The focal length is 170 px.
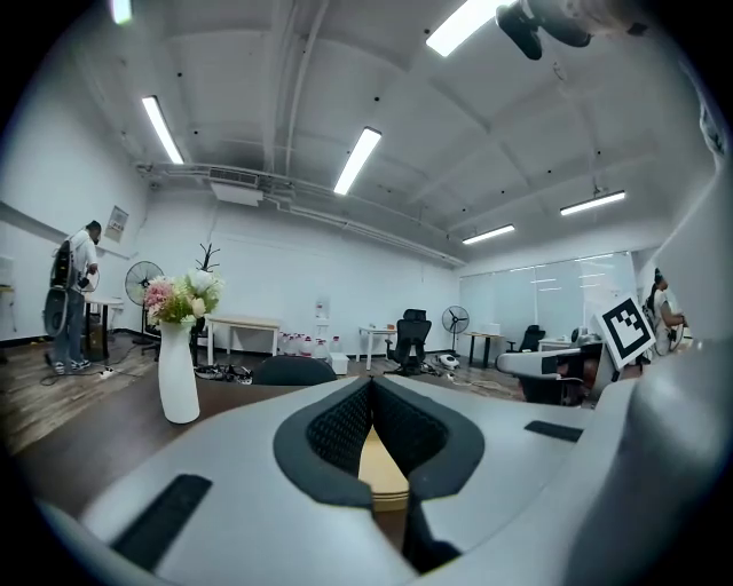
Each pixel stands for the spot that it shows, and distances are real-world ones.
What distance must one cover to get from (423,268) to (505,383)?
10.526 ft

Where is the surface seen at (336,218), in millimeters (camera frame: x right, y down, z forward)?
(-559, -1313, 2938)

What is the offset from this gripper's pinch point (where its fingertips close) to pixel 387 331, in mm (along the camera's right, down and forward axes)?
(362, 682, 2992)

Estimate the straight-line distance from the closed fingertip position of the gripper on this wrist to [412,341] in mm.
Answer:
2369

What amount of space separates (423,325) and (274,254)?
2.823 metres

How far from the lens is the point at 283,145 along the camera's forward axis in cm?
206.9

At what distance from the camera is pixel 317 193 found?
291.7cm

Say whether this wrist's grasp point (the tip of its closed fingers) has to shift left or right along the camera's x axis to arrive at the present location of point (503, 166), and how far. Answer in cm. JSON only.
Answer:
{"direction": "right", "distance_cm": 236.9}

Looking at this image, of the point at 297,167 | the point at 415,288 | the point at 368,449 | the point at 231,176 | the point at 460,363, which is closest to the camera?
the point at 368,449

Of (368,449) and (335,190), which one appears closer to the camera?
(368,449)

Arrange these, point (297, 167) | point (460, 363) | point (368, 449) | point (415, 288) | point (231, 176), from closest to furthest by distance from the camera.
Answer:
point (368, 449)
point (231, 176)
point (297, 167)
point (460, 363)
point (415, 288)

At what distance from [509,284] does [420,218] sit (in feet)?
9.036

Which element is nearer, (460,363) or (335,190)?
(335,190)

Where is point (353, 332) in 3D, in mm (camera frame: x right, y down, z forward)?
(-282, 829, 3404)

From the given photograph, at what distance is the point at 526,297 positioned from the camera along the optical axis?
3.061 m

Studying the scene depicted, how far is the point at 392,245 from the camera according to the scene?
4114mm

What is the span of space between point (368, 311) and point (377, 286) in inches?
23.53

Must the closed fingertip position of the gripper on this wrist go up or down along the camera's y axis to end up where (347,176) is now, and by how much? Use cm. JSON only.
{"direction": "up", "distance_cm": 154.3}

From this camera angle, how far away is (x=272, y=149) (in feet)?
6.135

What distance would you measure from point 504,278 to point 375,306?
10.711 feet

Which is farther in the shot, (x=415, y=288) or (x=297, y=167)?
(x=415, y=288)

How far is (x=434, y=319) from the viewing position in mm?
4375

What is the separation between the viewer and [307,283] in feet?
10.394

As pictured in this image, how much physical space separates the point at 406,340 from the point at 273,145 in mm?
3302

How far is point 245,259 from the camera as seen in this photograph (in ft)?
8.950

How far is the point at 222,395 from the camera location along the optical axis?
0.374m

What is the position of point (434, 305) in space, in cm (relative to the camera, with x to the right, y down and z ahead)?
(179.0, 36.9, 443.5)
